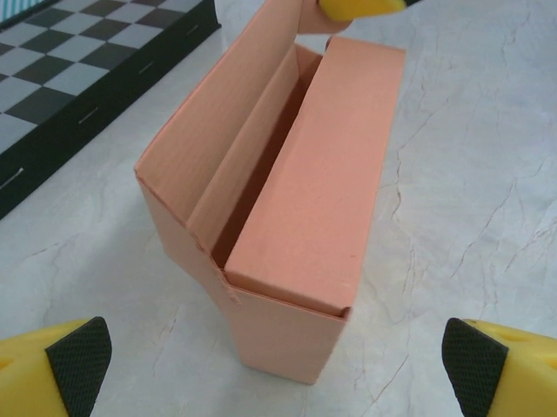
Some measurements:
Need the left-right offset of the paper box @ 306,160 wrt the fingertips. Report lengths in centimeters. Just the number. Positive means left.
-1.2
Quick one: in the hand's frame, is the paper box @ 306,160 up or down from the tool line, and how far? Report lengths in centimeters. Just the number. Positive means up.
3.3
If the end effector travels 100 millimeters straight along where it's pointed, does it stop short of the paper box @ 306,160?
no
